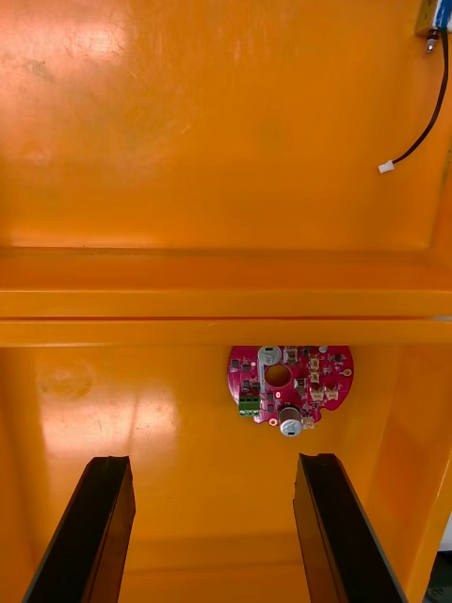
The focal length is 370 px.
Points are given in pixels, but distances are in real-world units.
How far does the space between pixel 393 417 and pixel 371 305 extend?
0.15m

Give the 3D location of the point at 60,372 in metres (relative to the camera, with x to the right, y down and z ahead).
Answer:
(-0.113, 0.058, 0.267)

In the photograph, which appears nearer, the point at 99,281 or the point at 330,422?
the point at 99,281

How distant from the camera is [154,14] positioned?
0.646 feet

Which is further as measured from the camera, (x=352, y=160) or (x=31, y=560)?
(x=31, y=560)

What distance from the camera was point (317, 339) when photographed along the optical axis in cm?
20.0

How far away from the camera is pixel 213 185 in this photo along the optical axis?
230 mm

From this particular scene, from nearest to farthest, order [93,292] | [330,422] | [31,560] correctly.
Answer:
[93,292]
[330,422]
[31,560]

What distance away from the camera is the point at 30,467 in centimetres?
29.4

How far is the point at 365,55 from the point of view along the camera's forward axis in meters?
0.21

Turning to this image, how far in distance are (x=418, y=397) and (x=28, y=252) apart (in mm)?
285

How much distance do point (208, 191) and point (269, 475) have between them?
0.788 feet

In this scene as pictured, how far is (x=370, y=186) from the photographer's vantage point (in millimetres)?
238

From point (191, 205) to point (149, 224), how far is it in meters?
0.03

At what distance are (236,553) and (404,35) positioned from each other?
42.7cm

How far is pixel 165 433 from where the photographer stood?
292mm

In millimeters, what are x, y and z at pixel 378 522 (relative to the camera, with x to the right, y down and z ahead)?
(140, 201, 319)

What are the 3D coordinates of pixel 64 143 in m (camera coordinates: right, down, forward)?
(-0.089, -0.087, 0.215)

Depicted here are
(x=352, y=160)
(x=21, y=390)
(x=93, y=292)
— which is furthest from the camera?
(x=21, y=390)

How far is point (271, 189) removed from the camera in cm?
23.4

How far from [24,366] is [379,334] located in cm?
23.7

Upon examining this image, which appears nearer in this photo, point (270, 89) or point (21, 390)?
point (270, 89)

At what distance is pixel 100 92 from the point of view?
20.7 centimetres
